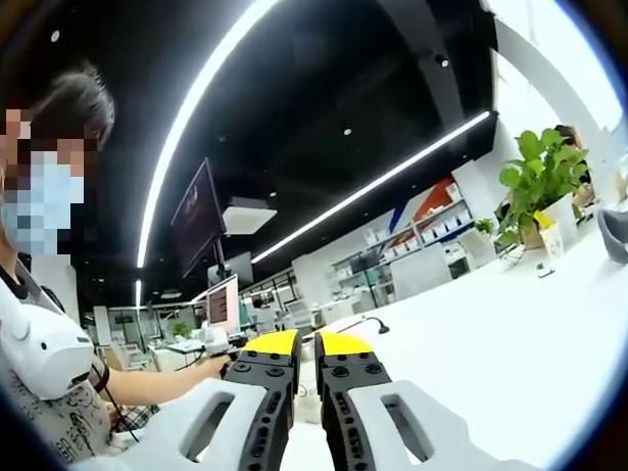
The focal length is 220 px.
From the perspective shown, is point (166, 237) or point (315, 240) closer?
point (166, 237)

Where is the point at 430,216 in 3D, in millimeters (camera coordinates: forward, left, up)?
(4626, -2794, 457)

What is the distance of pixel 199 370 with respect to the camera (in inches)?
15.05

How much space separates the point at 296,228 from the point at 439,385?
4.943 metres

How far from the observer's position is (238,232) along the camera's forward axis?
3.860 m

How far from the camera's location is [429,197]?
15.815ft

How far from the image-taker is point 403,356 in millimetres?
357

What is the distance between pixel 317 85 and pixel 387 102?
1116mm

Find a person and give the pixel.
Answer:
(68, 420)

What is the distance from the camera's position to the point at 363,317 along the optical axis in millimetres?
1108

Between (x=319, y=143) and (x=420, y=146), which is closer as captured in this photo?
(x=319, y=143)

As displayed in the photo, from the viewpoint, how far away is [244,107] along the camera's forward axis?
202.3 centimetres

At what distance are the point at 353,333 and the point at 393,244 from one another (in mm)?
4969

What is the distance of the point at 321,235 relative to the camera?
590.7 centimetres

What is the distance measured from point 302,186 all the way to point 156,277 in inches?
164.79

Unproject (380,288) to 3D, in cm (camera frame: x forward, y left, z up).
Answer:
(520.9, -169.5, -135.5)

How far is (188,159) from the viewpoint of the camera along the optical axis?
2358mm

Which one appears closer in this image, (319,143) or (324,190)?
(319,143)
